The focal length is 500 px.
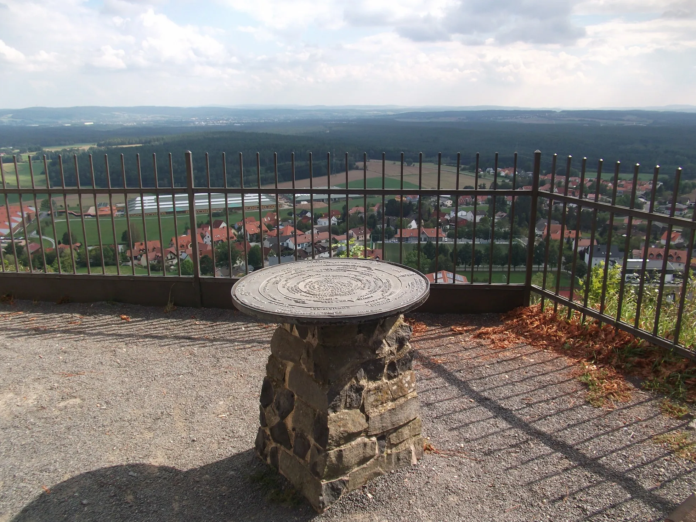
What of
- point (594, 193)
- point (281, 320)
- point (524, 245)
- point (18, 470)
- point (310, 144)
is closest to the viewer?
point (281, 320)

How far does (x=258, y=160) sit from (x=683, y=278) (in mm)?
4627

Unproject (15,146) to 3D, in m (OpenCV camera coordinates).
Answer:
(-18.77, -6.44, 28.25)

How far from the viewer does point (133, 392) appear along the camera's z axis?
15.3 feet

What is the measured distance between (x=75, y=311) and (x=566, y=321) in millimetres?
6282

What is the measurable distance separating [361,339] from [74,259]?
5604 mm

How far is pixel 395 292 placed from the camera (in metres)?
3.37

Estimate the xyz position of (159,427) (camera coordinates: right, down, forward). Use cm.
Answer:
(-153, 135, 406)

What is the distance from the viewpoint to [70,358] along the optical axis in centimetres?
542

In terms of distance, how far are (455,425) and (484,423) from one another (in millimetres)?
240

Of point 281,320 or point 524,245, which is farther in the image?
point 524,245

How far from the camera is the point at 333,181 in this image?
697cm

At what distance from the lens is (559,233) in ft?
19.4

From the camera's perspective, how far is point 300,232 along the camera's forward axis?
7.26m

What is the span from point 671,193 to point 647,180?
156 inches

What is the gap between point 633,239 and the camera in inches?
209

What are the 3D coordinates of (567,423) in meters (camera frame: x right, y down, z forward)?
(1.72, 1.27, 3.94)

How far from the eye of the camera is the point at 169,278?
683 centimetres

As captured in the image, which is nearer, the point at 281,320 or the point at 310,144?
the point at 281,320

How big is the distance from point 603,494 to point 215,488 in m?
2.45

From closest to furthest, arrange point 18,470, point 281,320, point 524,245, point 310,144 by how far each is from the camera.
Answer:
point 281,320
point 18,470
point 524,245
point 310,144

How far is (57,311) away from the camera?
684cm

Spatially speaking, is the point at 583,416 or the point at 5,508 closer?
the point at 5,508
